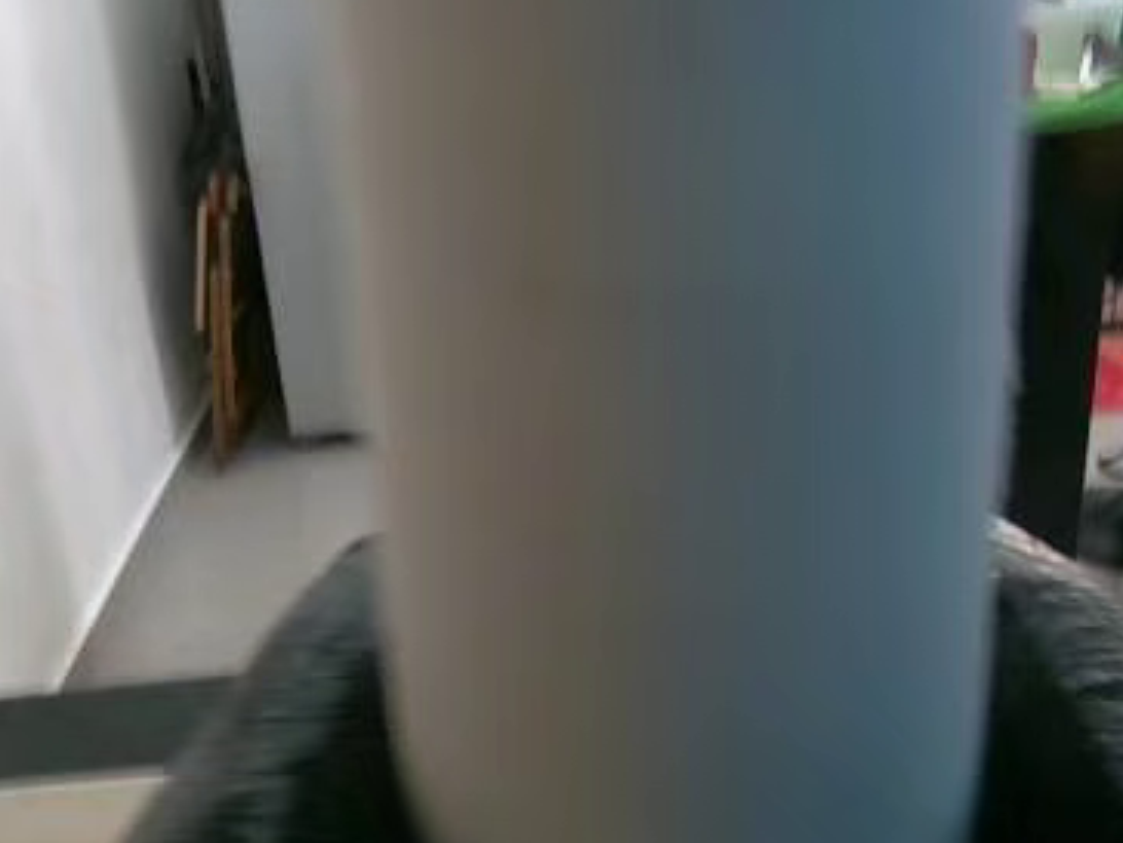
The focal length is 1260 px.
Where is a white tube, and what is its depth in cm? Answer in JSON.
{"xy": [686, 359], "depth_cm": 5.3}
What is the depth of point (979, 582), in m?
0.061
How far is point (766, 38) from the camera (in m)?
0.051
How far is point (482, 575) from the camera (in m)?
0.058
